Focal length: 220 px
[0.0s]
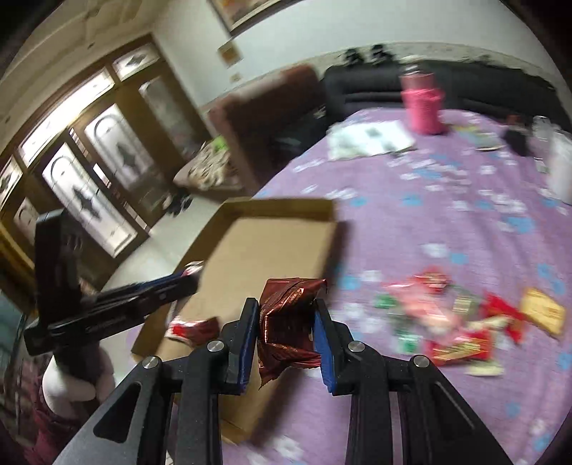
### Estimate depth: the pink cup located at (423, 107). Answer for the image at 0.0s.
12.5 in

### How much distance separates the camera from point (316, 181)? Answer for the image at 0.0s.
15.0 in

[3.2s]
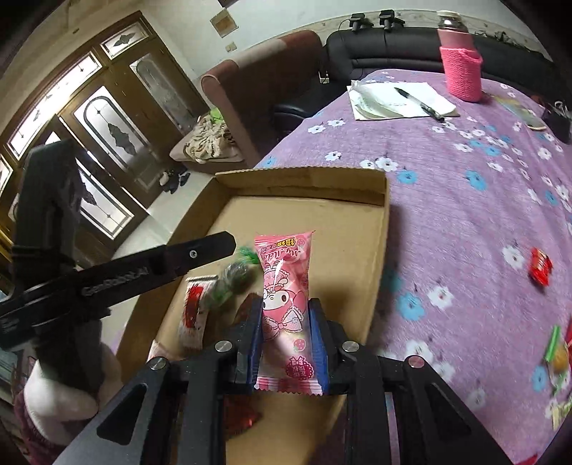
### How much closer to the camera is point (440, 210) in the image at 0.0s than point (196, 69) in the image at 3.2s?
71.6 in

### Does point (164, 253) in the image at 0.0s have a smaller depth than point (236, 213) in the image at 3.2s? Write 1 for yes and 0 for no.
0

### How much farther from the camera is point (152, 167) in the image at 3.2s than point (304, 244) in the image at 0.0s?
82.6 in

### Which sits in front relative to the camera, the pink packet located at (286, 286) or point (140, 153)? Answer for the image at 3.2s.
the pink packet located at (286, 286)

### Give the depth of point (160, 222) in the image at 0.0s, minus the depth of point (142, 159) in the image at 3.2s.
15.3 in

